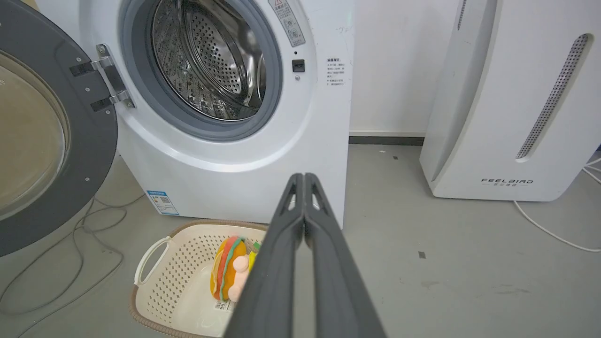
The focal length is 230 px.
The camera's distance to point x=530, y=261 comes out to 57.3 cm.
As for point x=218, y=87 and point x=107, y=85, the farther away is point x=218, y=87.
The estimated depth of point x=286, y=120 from the camera is 50.0 cm.
Of point x=514, y=18 and point x=467, y=75, the more distant from the viewpoint is point x=467, y=75.
The estimated depth of point x=311, y=160 from the camera is 53.1 cm.
